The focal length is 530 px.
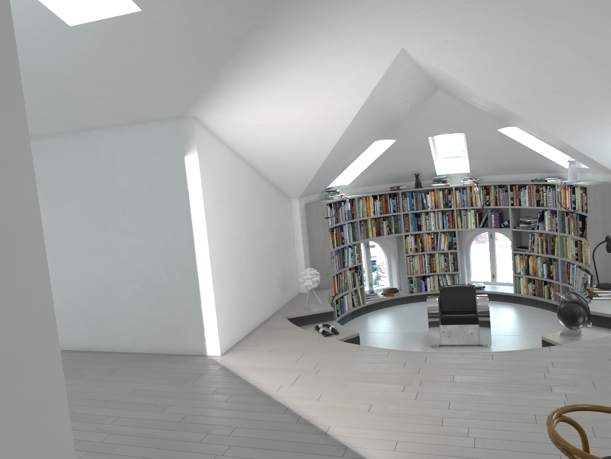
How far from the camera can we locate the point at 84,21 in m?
4.11

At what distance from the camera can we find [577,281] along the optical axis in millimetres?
7570

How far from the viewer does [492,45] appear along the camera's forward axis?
4.16 meters

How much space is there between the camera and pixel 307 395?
463cm

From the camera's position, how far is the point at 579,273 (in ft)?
24.6

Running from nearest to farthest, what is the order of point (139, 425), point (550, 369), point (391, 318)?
1. point (139, 425)
2. point (550, 369)
3. point (391, 318)

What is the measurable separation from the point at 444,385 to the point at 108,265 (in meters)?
3.93

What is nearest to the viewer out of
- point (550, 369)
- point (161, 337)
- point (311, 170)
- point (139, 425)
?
point (139, 425)

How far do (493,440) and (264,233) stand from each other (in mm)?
4125

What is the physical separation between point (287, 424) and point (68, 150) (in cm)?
405

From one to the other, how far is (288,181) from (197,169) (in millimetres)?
1983

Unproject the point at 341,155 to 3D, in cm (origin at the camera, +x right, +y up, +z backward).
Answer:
(48, 77, -708)

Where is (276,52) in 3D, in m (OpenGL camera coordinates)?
(-0.24, 1.33, -4.38)

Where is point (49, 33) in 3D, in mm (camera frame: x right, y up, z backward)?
(-2067, 1448, -4266)

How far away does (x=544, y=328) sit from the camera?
7.68 meters

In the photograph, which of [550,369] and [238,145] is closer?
[550,369]

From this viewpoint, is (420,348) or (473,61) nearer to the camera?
(473,61)

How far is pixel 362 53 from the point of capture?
4.34 m

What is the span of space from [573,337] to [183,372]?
422 cm

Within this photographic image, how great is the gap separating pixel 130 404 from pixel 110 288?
1.79 m

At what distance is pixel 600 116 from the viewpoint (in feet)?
17.1

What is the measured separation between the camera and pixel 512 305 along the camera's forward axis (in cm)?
888
